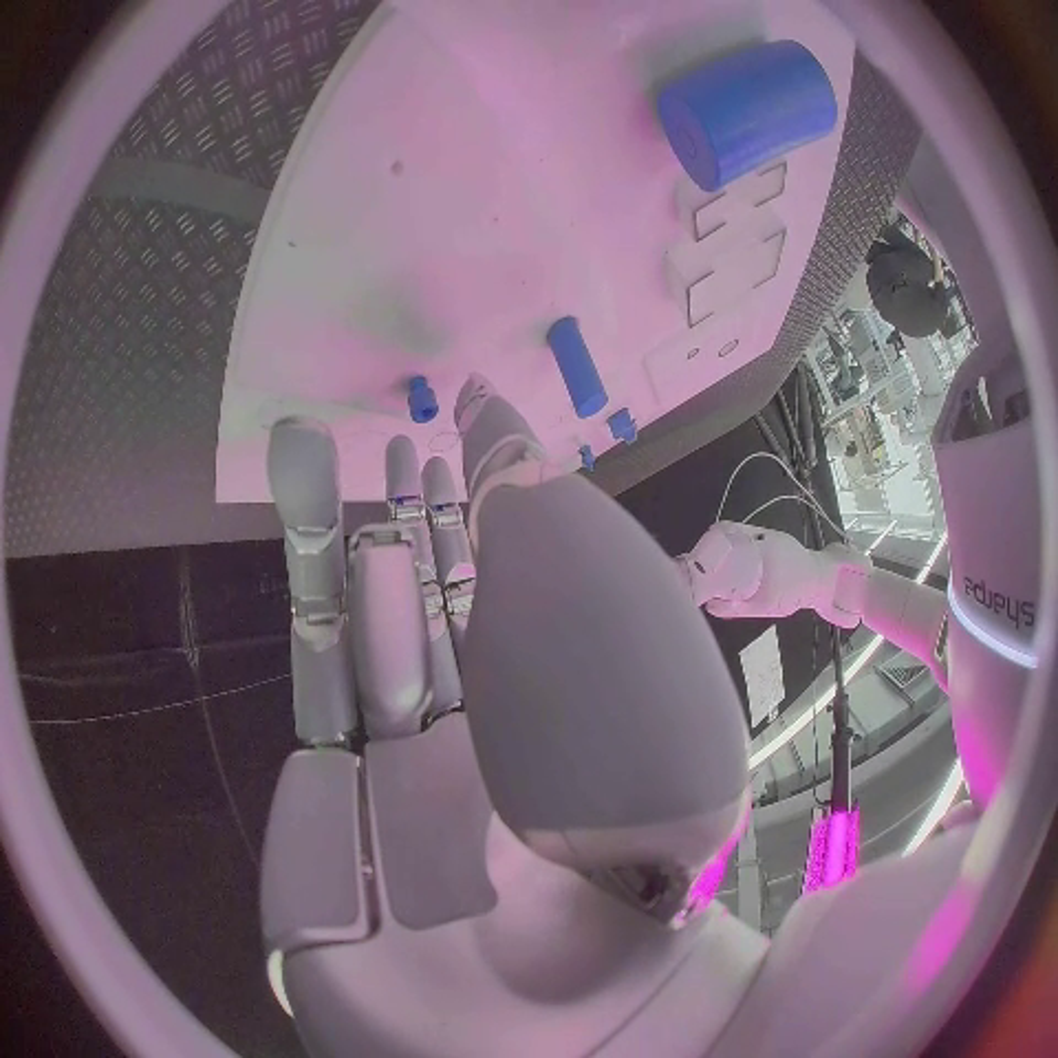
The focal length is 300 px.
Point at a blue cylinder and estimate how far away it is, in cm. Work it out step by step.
Location: (574, 362)
Edge pixels: (558, 320), (595, 412)
Apparent span = sqrt((595 - 558)^2 + (412 - 320)^2) = 99 px
True span ≈ 4.3 cm
Depth = focal length * true span / apparent span = 300 * 4.3 / 99 = 13.0 cm
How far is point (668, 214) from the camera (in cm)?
9.6
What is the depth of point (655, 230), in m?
0.103
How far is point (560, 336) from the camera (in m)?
0.133
